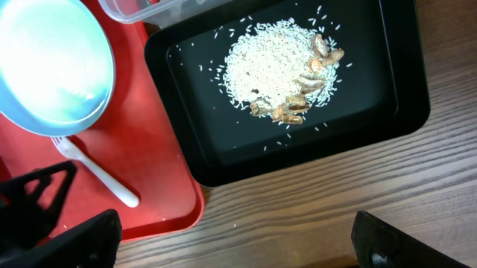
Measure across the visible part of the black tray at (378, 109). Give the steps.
True size ≈ 27.0 cm
Edges: (166, 109), (420, 40)
Size in pixels = √((420 − 166)² + (109 − 40)²) = 263 px
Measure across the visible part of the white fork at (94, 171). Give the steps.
True size ≈ 14.8 cm
Edges: (53, 137), (136, 206)
Size in pixels = √((136 − 53)² + (206 − 137)²) = 108 px
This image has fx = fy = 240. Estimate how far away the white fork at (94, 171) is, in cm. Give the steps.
Distance = focal length × true size / size in pixels = 240 × 14.8 / 108 = 32.9 cm
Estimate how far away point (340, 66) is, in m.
0.276
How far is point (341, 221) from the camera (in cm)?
33.1
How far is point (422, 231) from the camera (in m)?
0.324
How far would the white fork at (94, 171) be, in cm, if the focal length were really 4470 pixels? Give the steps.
Distance = focal length × true size / size in pixels = 4470 × 14.8 / 108 = 612.6 cm
